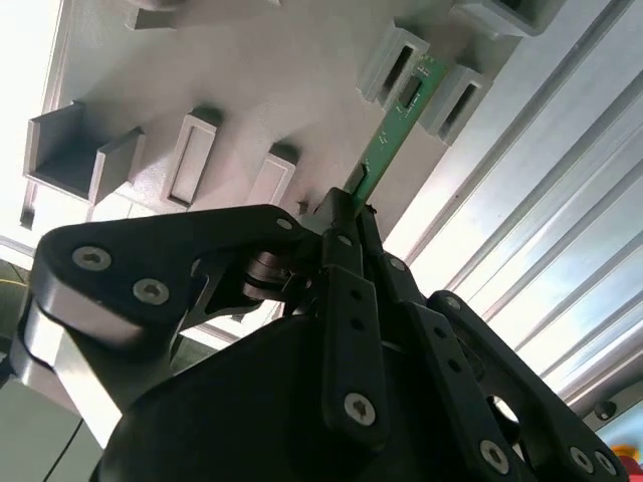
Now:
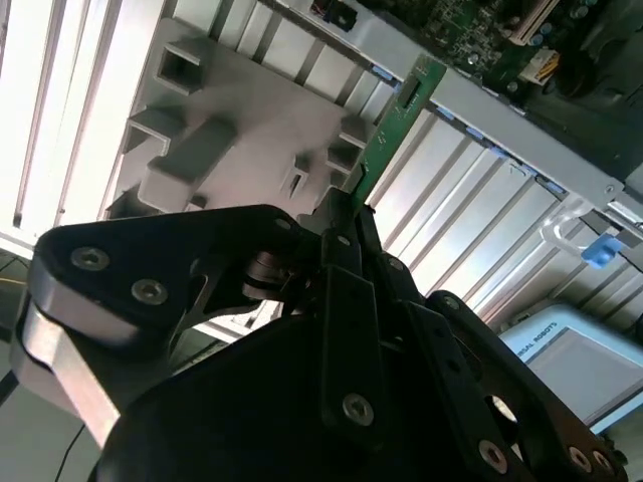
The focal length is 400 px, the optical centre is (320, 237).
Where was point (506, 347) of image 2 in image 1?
on the gripper
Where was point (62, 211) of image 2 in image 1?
out of view
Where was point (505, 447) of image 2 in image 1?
on the gripper
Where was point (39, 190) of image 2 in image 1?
out of view
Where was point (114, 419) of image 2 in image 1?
on the gripper
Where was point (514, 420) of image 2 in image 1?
on the gripper
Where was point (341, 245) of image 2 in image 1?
on the gripper
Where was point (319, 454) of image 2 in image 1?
on the gripper
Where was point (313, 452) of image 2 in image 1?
on the gripper
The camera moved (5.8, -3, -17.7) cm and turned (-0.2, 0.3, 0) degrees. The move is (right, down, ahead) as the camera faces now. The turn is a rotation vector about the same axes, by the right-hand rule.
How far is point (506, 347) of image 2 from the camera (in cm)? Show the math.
In image 1: it moves with the camera, so can't triangulate
Estimated depth ≈ 11.4 cm
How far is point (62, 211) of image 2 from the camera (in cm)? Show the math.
In image 1: out of view, so can't triangulate
Estimated depth ≈ 42.3 cm
